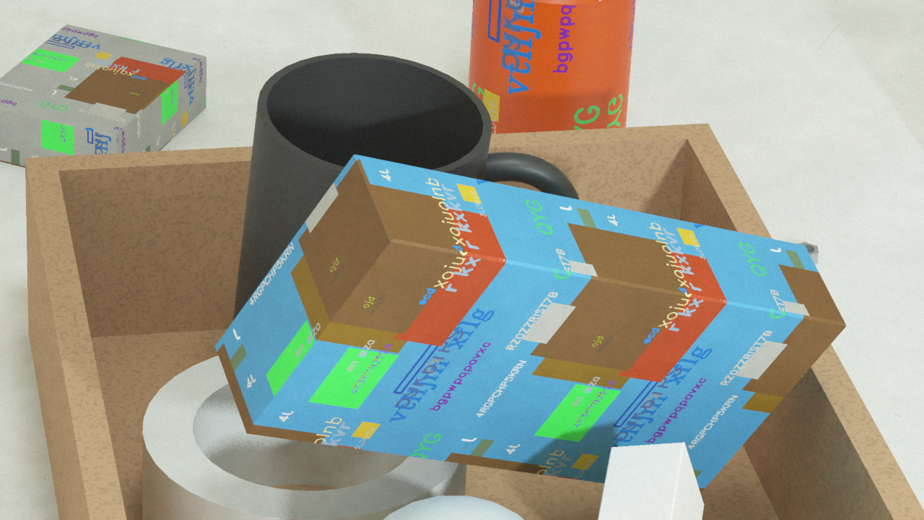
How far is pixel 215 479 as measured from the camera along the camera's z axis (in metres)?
1.099

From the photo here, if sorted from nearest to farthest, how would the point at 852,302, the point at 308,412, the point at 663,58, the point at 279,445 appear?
the point at 308,412 → the point at 279,445 → the point at 852,302 → the point at 663,58

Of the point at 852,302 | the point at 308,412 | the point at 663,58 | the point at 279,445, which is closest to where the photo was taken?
the point at 308,412

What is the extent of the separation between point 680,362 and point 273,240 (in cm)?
14.8

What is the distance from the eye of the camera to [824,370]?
112.9cm

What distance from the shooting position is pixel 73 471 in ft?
3.562

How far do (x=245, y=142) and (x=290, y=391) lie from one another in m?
0.411

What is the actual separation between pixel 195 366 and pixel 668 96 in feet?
1.231

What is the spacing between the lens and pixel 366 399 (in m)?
1.028

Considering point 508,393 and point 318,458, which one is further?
point 318,458

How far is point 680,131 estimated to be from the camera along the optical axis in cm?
127.6

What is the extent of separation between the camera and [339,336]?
1001 millimetres

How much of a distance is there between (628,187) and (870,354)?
0.113 metres

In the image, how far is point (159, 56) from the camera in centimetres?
142.1

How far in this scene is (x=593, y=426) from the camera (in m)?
1.078

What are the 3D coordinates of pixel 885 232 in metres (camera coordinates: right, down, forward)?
(0.173, -0.011, 1.370)

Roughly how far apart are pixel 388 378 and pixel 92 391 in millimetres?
123

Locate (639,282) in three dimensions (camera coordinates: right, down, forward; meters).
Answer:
(0.054, 0.007, 1.031)

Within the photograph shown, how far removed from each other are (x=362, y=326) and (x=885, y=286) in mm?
386

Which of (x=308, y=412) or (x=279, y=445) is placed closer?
(x=308, y=412)

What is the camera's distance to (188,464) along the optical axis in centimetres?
110.6

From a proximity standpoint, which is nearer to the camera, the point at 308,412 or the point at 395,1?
the point at 308,412

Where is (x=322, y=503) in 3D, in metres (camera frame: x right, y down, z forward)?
(-0.045, 0.079, 1.089)
